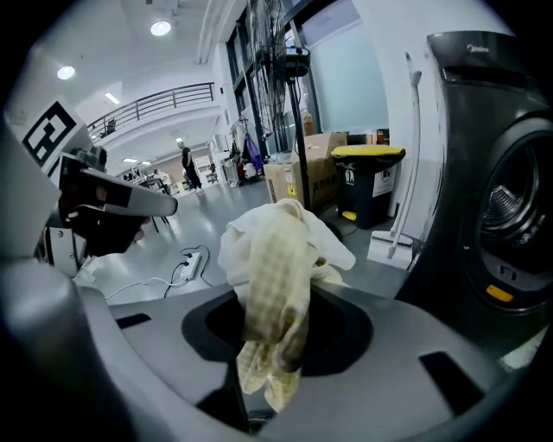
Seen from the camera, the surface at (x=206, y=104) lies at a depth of 3.107 metres.
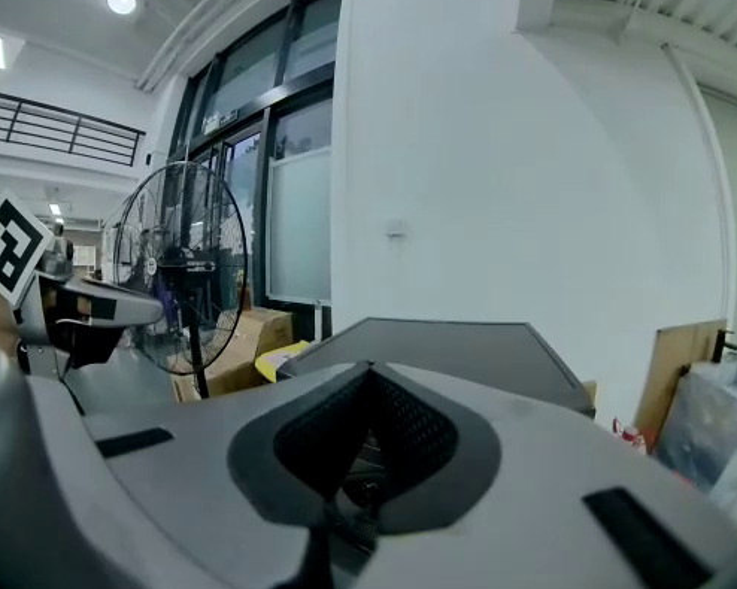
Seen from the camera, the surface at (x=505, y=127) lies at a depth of 0.773 metres.
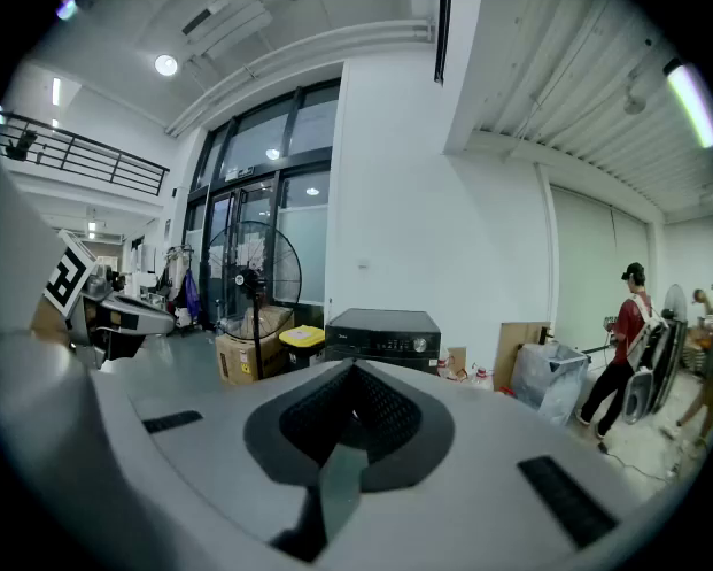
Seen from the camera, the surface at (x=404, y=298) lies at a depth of 1.534 metres.
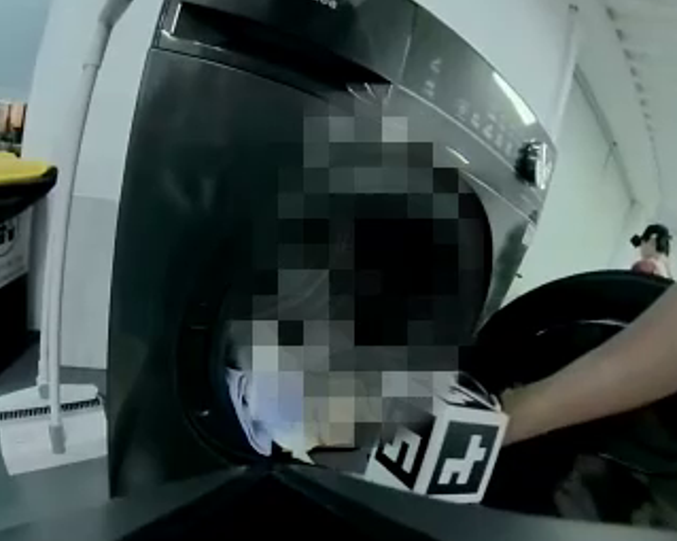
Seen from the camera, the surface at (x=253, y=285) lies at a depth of 0.304 metres.
